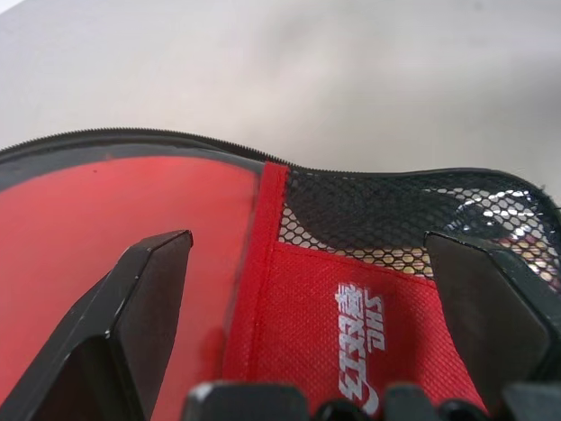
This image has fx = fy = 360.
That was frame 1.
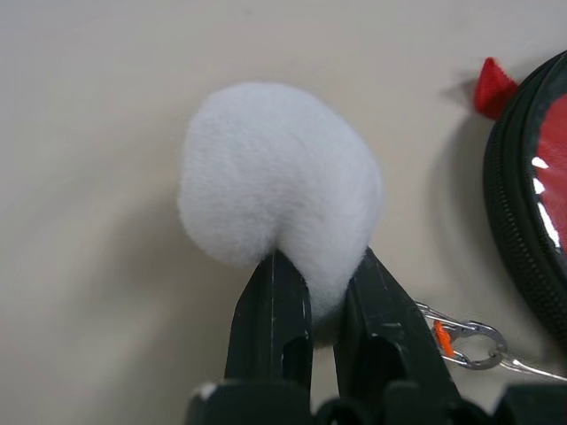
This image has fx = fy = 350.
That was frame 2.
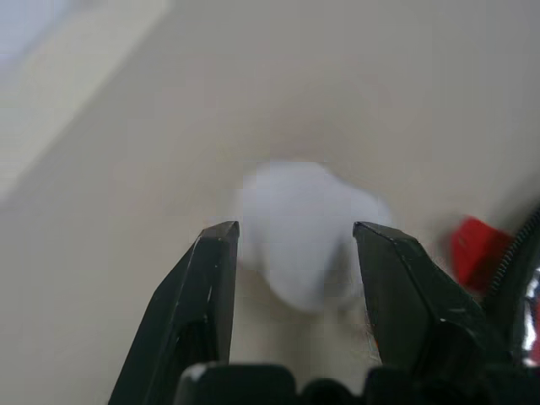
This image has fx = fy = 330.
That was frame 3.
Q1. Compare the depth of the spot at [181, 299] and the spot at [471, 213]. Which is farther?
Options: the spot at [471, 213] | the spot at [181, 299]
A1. the spot at [471, 213]

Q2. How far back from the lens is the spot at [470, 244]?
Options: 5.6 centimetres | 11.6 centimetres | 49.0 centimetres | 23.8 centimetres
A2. 11.6 centimetres

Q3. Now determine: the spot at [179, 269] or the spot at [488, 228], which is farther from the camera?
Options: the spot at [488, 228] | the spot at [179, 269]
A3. the spot at [488, 228]

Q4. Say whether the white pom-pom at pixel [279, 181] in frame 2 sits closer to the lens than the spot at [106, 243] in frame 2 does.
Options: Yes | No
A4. Yes

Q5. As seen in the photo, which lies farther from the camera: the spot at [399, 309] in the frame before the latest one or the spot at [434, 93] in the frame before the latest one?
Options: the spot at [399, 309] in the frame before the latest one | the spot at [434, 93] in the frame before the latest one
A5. the spot at [434, 93] in the frame before the latest one

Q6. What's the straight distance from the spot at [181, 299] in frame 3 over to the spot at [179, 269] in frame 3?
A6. 0.9 centimetres

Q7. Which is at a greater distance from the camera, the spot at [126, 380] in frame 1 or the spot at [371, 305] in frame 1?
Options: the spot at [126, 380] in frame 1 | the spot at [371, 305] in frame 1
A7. the spot at [371, 305] in frame 1

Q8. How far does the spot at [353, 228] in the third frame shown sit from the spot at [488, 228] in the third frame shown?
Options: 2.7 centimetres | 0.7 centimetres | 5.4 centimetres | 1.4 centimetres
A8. 5.4 centimetres

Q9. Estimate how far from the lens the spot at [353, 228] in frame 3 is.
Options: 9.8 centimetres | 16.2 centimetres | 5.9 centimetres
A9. 9.8 centimetres

